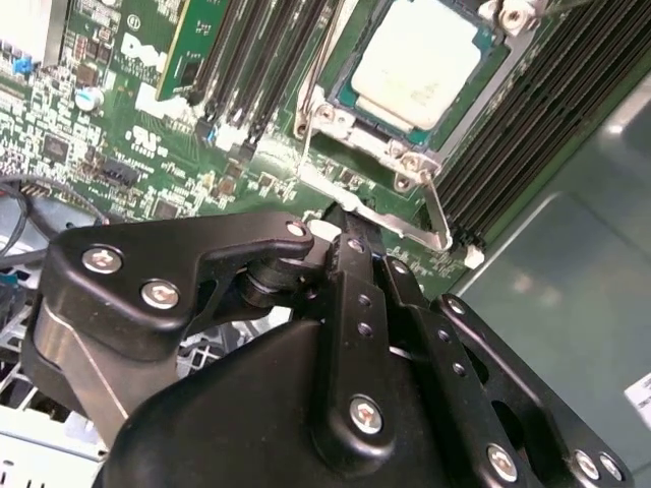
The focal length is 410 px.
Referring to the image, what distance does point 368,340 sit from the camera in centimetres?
8.0

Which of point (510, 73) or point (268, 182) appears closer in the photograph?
point (510, 73)

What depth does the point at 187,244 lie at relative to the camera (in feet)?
0.282

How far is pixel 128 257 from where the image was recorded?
0.241 ft

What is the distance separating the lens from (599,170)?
177mm

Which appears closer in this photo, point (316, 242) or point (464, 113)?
point (316, 242)

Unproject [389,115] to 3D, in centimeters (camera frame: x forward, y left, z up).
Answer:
(17.7, -2.9, 5.6)

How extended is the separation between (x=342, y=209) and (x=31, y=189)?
0.166 meters

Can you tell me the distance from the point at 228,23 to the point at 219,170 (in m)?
0.066

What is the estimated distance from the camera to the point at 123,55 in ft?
0.564

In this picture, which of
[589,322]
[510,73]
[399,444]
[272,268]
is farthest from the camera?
[510,73]

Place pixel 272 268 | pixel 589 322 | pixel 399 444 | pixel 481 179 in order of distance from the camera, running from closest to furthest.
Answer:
pixel 399 444, pixel 272 268, pixel 589 322, pixel 481 179

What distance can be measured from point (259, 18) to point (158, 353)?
143 millimetres

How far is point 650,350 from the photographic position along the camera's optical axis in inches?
5.04

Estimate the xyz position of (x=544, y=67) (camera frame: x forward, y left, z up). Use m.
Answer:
(0.170, -0.094, 0.075)

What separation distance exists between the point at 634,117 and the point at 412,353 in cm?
16.4

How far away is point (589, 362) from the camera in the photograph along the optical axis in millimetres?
144

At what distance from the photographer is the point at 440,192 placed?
0.200 meters

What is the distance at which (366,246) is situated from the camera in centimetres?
13.2

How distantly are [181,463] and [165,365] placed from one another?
0.022 m

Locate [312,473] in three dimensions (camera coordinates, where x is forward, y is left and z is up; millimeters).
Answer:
(57, 2, -33)

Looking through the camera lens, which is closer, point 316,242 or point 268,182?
point 316,242

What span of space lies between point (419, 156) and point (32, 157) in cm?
18.9
